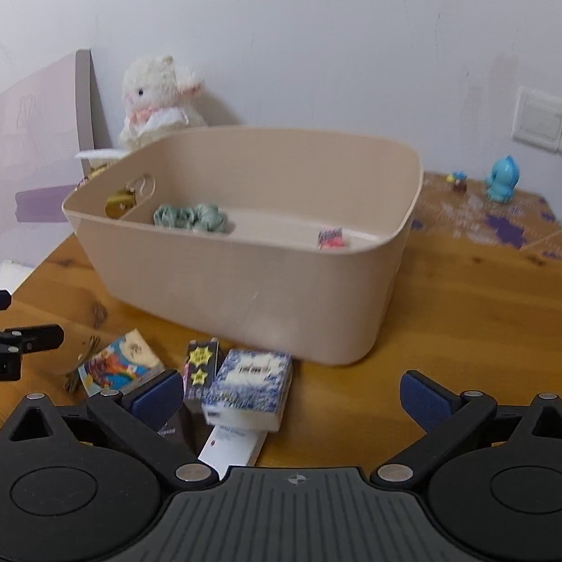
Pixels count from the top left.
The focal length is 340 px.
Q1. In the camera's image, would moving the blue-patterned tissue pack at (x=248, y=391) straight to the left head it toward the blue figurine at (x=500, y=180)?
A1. no

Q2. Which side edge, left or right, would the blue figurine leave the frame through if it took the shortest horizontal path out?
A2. right

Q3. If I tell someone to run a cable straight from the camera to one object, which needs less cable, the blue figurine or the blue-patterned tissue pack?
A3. the blue-patterned tissue pack

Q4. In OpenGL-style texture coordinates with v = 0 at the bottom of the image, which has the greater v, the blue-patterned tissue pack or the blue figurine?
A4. the blue figurine

